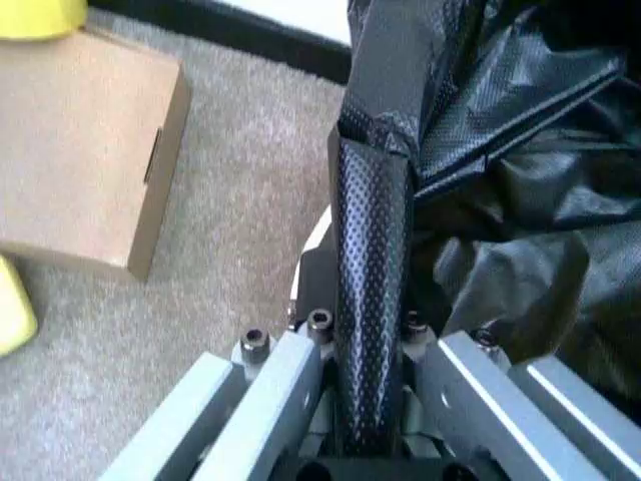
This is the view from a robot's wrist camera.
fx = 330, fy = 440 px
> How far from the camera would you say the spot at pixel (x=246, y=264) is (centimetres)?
Roughly 38.0 centimetres.
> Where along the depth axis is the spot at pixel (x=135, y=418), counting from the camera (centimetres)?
Its depth is about 32.1 centimetres.
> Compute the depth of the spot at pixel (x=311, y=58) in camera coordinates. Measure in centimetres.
Close to 44.0 centimetres.
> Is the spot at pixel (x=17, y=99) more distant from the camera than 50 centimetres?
No
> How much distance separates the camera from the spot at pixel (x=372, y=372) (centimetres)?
The camera is 8.6 centimetres from the spot at pixel (x=372, y=372).
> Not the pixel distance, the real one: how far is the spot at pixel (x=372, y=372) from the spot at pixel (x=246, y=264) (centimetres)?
~31.0 centimetres
